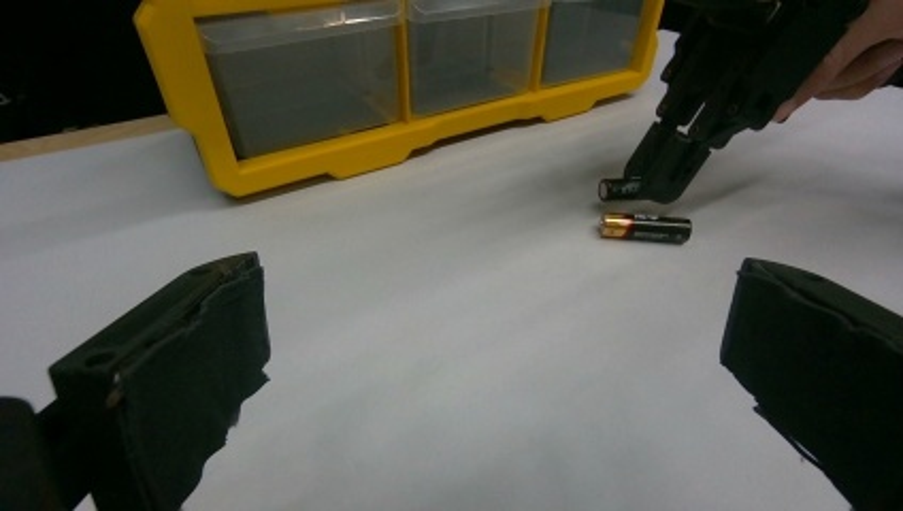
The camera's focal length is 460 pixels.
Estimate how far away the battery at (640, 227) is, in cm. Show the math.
Real size ≈ 5.1 cm
Edge pixels: (601, 224), (690, 231)
Size in pixels = sqrt((690 - 601)^2 + (231 - 224)^2) = 89 px
Distance = focal length * real size / size in pixels = 460 * 5.1 / 89 = 26.4 cm
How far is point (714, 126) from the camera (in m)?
0.24
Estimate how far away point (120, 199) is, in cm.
30.0
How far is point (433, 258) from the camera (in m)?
0.26
